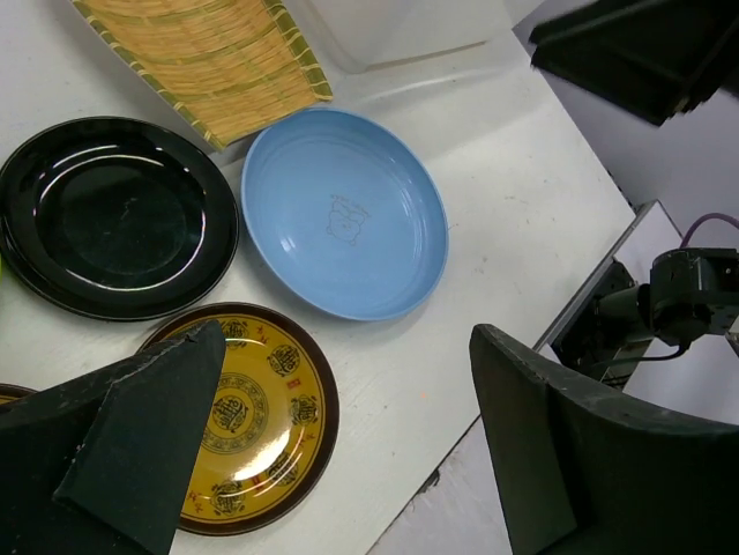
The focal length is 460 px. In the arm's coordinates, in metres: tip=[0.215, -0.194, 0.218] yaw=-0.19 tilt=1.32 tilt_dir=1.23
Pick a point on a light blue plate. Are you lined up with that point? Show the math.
Light blue plate: at (344, 216)
Where the gripper would land if it went straight down: (210, 403)
Error right in the picture ≈ 0.096 m
Error up in the picture ≈ 0.172 m
Picture right, in the arm's axes = (cos(yaw), sin(yaw)) = (cos(-0.19), sin(-0.19)) = (0.982, -0.189)
Picture up, in the arm's axes = (-sin(yaw), cos(yaw)) = (0.189, 0.982)
Move = error right · picture right + error up · picture up = 0.096 · (0.982, -0.189) + 0.172 · (0.189, 0.982) = (0.127, 0.151) m
Goal = tip + move = (0.215, -0.194) + (0.127, 0.151) = (0.342, -0.043) m
Length of the move = √(0.127² + 0.151²) = 0.197 m
Lined up (within 0.02 m)? 0.197 ≥ 0.02, so no
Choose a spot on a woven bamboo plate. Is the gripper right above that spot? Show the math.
Woven bamboo plate: at (232, 63)
Where the gripper would land if it went straight down: (210, 403)
Error right in the picture ≈ -0.024 m (as if seen from straight overhead; perspective puts the point's pixel right of the landing spot)
Error up in the picture ≈ 0.277 m
Picture right, in the arm's axes = (cos(yaw), sin(yaw)) = (cos(-0.19), sin(-0.19)) = (0.982, -0.189)
Picture up, in the arm's axes = (-sin(yaw), cos(yaw)) = (0.189, 0.982)
Move = error right · picture right + error up · picture up = -0.024 · (0.982, -0.189) + 0.277 · (0.189, 0.982) = (0.029, 0.277) m
Goal = tip + move = (0.215, -0.194) + (0.029, 0.277) = (0.244, 0.083) m
Length of the move = √(0.029² + 0.277²) = 0.279 m
Lined up (within 0.02 m)? 0.279 ≥ 0.02, so no
